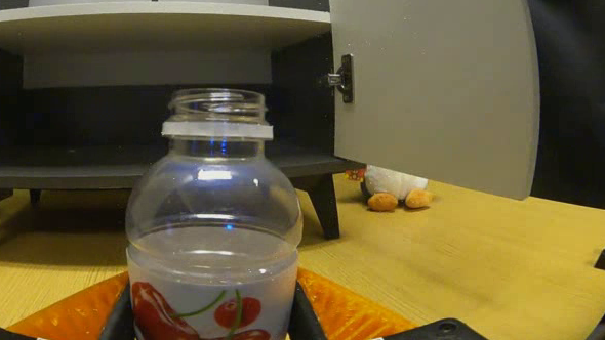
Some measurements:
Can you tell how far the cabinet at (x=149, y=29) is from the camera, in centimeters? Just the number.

33.4

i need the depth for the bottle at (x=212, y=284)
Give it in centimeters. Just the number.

9.3

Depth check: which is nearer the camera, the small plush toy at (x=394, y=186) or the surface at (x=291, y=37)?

surface at (x=291, y=37)

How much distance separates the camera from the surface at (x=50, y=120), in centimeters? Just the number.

44.8

